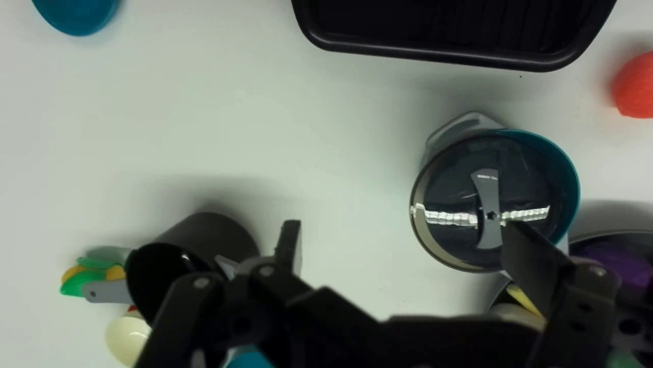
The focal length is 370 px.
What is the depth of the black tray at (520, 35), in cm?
29.6
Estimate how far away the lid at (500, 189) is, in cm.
28.4
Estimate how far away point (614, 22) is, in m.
0.310
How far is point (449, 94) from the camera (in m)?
0.345
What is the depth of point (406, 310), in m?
0.425
